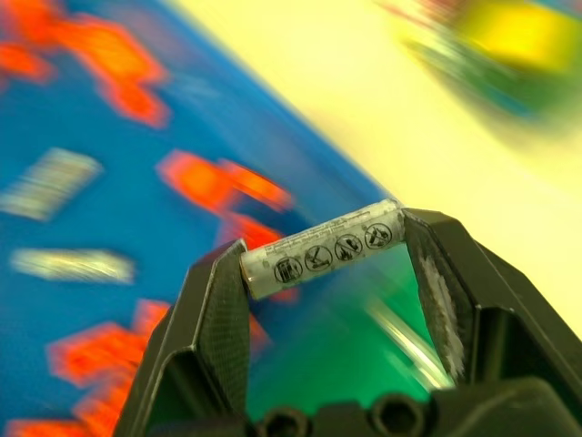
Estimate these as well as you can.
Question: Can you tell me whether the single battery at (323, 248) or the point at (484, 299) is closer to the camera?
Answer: The point at (484, 299) is nearer.

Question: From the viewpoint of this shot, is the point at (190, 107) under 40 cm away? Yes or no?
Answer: Yes.

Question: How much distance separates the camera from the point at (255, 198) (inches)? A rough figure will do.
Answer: About 8 in from the camera.

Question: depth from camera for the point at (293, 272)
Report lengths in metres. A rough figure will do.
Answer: 0.10 m, roughly.

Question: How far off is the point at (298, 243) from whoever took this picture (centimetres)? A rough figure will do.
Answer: I'd estimate 10 cm.

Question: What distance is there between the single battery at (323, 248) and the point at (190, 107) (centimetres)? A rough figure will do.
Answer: Just about 15 cm.

